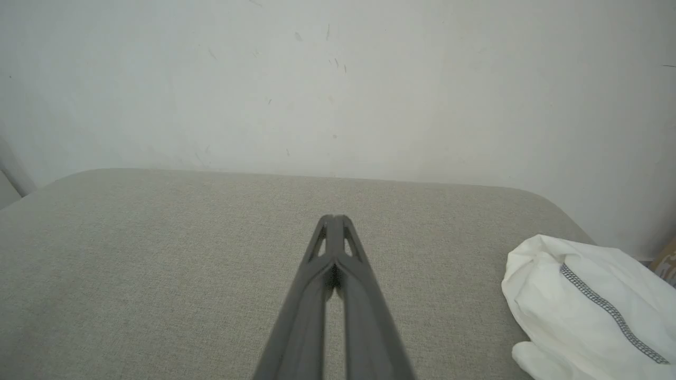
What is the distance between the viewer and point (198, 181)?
0.49m

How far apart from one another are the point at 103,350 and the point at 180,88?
1.858ft

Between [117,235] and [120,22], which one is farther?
[120,22]

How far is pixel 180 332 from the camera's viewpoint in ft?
0.81

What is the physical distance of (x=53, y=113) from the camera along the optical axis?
26.36 inches

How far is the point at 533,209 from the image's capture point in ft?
1.44

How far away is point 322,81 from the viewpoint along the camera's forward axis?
57.1cm

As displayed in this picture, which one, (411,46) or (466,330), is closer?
(466,330)

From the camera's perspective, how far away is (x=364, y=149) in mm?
632

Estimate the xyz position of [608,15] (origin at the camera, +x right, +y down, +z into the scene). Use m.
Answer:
(0.509, -0.326, 0.450)

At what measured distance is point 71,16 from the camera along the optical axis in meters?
0.55

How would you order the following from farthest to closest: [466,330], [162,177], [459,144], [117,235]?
[459,144], [162,177], [117,235], [466,330]

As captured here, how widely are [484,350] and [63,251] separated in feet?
1.68

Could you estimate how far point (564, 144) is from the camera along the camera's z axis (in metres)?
0.57

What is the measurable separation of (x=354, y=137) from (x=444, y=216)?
303mm

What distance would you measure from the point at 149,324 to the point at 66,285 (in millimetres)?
134

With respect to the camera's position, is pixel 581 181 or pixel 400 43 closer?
pixel 400 43

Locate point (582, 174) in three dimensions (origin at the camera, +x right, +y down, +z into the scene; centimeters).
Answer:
(58.7, -3.4, 60.2)

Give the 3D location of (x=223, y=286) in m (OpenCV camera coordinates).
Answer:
(-0.124, 0.106, 0.283)

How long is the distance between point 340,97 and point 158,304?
0.49m

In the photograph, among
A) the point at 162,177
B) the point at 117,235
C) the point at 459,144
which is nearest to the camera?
the point at 117,235

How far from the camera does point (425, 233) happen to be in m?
0.36

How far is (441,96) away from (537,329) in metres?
0.47
